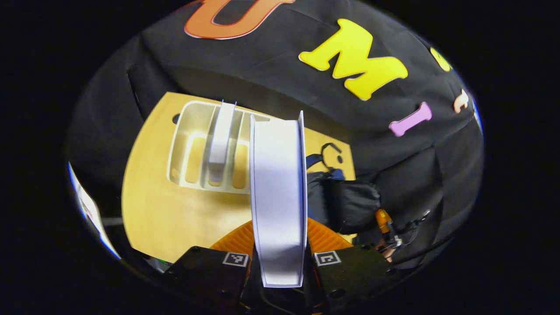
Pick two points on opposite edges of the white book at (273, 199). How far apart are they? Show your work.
Physical span ≈ 3.9 cm
Edges: (251, 201), (306, 198)
Span in pixels = √((306 - 251)² + (201 - 198)²) = 55 px
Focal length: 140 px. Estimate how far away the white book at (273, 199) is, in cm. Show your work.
Depth = focal length × physical span / span in pixels = 140 × 3.9 / 55 = 9.9 cm
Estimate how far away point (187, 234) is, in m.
0.31
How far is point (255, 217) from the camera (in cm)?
9.1
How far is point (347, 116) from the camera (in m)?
0.55
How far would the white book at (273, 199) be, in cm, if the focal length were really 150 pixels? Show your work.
Depth = focal length × physical span / span in pixels = 150 × 3.9 / 55 = 10.6 cm
